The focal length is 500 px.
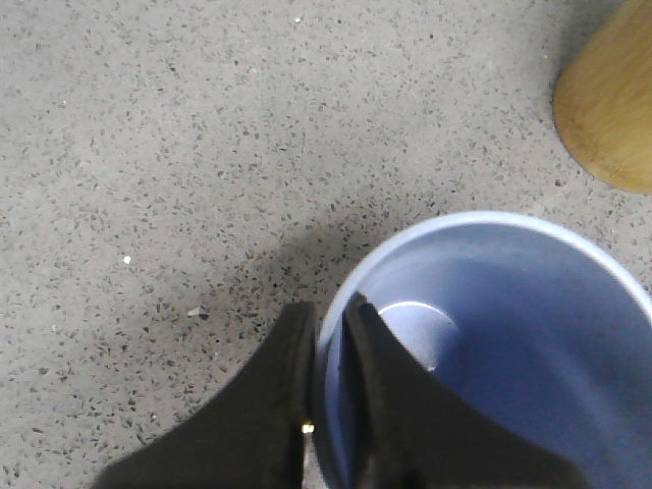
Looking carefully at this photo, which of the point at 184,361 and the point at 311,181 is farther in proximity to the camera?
the point at 311,181

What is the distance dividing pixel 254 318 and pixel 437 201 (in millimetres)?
95

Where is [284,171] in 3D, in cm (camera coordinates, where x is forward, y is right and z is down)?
(22.3, -1.9, -2.2)

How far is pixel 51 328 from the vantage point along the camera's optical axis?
198 millimetres

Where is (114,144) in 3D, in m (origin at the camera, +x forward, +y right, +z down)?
(0.220, -0.093, -0.034)

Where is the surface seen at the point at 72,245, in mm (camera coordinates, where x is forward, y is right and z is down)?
(207, -105, 9)

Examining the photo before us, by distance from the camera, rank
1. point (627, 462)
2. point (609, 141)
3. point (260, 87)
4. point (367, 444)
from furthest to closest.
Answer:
1. point (260, 87)
2. point (609, 141)
3. point (627, 462)
4. point (367, 444)

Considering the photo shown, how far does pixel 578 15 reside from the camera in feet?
0.838

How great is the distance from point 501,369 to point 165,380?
125 mm

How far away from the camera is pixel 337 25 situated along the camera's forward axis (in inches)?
9.63

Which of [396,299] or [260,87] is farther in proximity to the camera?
[260,87]

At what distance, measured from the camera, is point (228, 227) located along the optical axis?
0.214 m

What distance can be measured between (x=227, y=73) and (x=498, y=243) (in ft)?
0.507

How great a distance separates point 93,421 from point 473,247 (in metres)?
0.155

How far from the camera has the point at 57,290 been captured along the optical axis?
20.2 cm

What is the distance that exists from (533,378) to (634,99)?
11.0 centimetres

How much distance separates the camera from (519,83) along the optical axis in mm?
243

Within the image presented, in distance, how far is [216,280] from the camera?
0.208 m

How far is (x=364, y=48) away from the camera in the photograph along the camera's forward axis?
0.242 metres

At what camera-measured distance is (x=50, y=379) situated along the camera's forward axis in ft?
0.633

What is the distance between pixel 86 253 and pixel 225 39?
0.381ft

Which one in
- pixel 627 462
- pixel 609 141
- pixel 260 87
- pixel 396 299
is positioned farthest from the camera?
pixel 260 87

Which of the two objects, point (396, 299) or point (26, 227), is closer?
point (396, 299)
